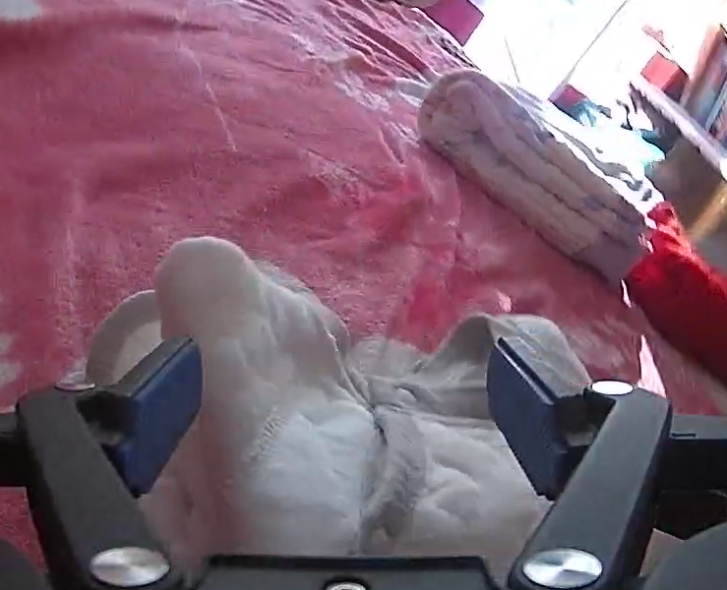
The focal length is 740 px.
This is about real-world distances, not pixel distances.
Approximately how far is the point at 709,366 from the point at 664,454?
0.656 meters

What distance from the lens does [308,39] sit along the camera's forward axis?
0.670 metres

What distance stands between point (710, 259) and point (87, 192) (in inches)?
50.46

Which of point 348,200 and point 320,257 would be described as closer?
point 320,257

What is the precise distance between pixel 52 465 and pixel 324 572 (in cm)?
3.6

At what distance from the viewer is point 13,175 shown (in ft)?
0.932

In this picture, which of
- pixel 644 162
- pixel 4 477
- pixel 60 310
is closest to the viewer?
pixel 4 477

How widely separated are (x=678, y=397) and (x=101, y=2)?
0.536 metres

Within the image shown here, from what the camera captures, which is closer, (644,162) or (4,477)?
(4,477)

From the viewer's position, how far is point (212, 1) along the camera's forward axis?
1.960 feet

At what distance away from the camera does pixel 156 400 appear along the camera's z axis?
0.115 meters

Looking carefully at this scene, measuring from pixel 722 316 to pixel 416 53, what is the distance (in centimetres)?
49.3

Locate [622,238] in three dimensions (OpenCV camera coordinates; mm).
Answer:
(229, -45, 621)

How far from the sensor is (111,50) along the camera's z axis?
0.409 meters

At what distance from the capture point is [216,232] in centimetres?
34.8

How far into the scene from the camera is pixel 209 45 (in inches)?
20.32

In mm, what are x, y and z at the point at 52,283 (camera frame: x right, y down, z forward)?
(-117, -2, 261)

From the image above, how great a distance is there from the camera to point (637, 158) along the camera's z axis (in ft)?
5.378

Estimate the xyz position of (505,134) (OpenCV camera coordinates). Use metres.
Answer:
(0.124, -0.138, 0.621)

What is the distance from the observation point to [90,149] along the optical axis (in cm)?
33.0

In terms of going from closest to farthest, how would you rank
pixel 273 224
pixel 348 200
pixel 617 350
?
pixel 273 224, pixel 348 200, pixel 617 350

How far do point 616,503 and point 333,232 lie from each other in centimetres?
35.0

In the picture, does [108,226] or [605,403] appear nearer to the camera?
[605,403]
